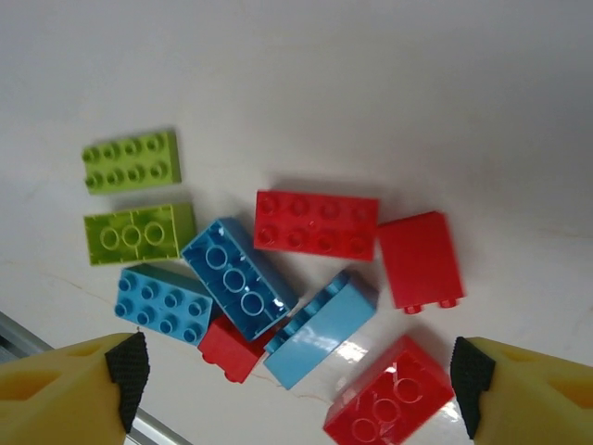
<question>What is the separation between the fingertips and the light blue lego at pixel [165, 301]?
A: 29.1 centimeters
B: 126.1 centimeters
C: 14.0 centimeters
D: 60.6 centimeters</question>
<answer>C</answer>
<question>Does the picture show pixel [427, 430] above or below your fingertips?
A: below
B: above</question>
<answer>A</answer>
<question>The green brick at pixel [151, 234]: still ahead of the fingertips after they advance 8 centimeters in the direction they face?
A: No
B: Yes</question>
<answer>B</answer>
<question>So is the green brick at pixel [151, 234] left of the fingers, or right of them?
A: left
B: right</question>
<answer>A</answer>
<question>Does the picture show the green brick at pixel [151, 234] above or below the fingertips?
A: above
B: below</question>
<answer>A</answer>
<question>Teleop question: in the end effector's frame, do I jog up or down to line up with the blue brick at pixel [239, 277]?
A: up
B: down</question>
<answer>B</answer>
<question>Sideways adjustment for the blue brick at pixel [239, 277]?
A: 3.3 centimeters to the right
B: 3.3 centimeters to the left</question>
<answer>B</answer>
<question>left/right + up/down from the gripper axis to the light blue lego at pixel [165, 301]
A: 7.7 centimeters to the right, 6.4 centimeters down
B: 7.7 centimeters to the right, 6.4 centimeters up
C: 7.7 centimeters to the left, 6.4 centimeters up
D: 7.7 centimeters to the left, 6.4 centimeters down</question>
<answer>D</answer>
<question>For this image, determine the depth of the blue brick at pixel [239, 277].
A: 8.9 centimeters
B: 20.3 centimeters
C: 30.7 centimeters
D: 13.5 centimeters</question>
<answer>B</answer>
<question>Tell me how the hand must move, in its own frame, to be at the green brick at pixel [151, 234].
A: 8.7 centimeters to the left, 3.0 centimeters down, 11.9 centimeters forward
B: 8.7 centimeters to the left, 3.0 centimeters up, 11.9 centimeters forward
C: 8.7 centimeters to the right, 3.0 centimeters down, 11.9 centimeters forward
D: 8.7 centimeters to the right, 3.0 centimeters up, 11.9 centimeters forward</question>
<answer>A</answer>
